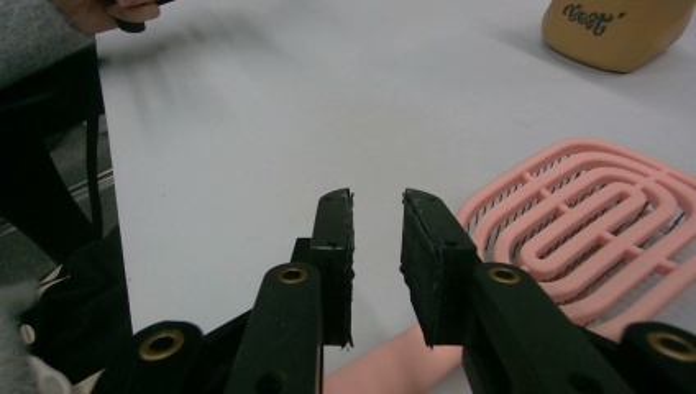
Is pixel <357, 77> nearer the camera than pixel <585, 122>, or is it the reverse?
pixel <585, 122>
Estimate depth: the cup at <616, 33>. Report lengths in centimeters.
~22.2 centimetres
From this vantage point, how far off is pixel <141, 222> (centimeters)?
~22.2 centimetres
